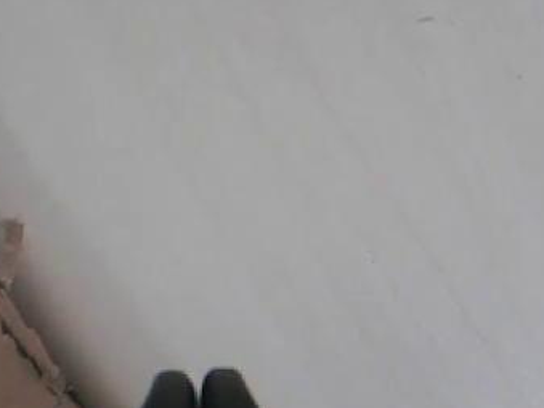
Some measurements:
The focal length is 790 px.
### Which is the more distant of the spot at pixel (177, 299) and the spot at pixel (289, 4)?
Looks like the spot at pixel (177, 299).

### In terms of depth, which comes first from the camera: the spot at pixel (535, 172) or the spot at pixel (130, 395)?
The closer one is the spot at pixel (535, 172).

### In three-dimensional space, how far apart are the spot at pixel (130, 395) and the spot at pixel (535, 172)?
approx 0.129 meters

